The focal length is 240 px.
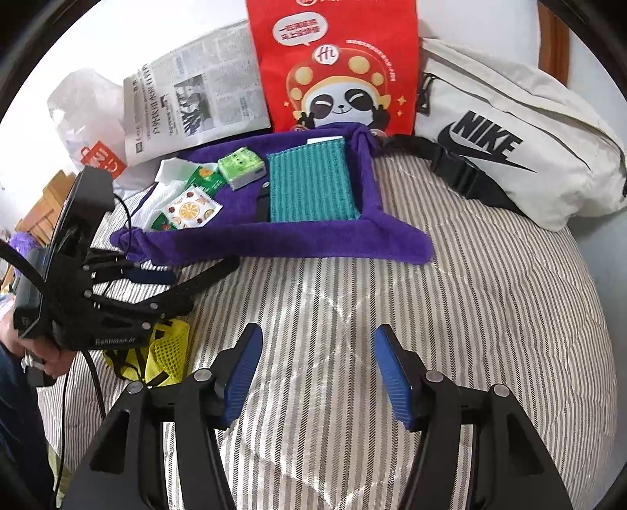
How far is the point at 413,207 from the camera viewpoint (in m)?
0.257

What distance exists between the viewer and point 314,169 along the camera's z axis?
24.3cm

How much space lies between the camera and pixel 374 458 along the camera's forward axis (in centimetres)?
12.5

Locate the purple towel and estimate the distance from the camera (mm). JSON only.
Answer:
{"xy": [274, 235], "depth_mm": 216}

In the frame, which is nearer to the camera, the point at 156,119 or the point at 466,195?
the point at 466,195

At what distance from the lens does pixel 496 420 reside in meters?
0.047

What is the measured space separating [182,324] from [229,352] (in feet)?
0.442

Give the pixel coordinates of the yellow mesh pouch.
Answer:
(165, 353)

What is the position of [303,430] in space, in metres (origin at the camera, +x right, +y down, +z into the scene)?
(-0.010, 0.116, 0.143)

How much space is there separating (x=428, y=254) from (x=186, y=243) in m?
0.240

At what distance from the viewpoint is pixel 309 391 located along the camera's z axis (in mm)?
161

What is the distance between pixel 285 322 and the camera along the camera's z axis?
197 millimetres

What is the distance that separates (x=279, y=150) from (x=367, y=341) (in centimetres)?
30.8

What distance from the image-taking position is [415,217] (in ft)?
0.810

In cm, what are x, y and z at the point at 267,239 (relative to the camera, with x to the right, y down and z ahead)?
(-4.7, -2.6, 21.9)

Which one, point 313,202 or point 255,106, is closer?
point 313,202

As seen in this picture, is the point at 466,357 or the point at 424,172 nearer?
the point at 466,357

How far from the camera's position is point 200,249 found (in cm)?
23.2

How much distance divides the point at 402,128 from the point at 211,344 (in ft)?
1.240
